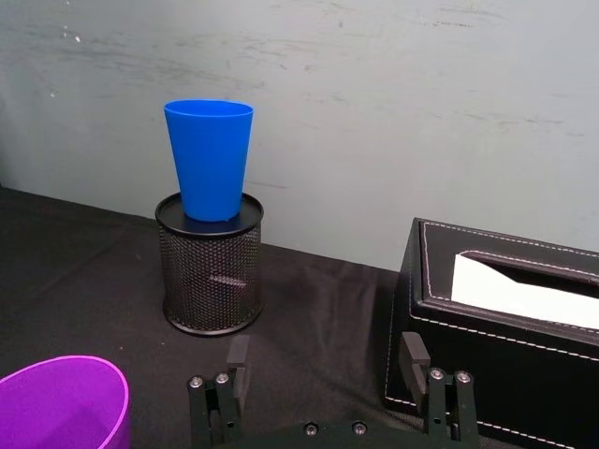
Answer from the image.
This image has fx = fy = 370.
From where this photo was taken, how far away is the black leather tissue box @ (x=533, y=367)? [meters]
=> Approximately 0.211 meters.
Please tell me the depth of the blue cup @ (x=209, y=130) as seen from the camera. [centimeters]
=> About 24.2 centimeters.
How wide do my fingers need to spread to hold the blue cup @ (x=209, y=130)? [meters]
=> I'd put it at 0.051 meters.
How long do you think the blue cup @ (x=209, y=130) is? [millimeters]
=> I'd put the blue cup @ (x=209, y=130) at 95 millimeters.
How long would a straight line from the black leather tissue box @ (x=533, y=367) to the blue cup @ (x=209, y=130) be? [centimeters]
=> Just about 24.4 centimeters.
